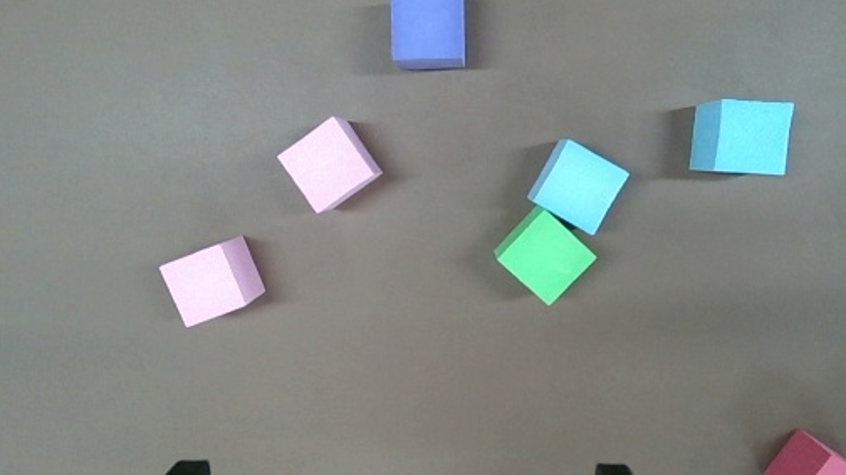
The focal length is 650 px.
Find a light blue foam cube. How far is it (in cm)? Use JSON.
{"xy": [737, 135], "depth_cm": 53.6}
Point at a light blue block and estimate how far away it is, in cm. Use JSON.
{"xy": [578, 185], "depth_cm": 55.0}
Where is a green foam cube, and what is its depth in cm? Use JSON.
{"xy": [544, 255], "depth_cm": 56.0}
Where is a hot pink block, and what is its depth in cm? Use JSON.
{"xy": [809, 474], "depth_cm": 58.5}
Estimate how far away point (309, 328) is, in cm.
64.2
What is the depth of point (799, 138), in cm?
59.5
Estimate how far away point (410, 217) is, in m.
0.621
